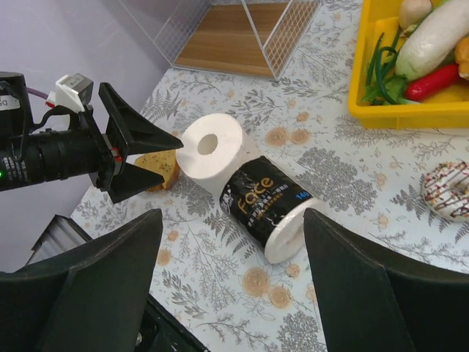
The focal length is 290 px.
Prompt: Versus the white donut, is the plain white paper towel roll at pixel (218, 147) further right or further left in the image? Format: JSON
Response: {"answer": "left"}

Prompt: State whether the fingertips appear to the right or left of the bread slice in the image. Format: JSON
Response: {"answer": "right"}

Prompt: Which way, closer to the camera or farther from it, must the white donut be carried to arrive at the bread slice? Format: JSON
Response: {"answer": "farther"}

